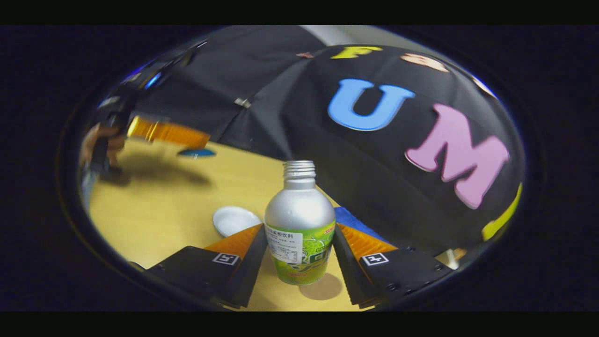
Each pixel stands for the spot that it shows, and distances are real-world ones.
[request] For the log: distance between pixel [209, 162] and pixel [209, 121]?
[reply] approx. 36.1cm
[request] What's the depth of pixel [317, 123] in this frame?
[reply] approx. 57.2cm
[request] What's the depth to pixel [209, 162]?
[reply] approx. 34.2cm
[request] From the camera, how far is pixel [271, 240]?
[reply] approx. 11.2cm
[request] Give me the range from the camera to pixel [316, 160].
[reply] approx. 64.4cm
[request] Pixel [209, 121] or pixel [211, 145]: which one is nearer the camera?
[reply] pixel [211, 145]
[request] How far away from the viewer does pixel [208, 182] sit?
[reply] approx. 27.4cm
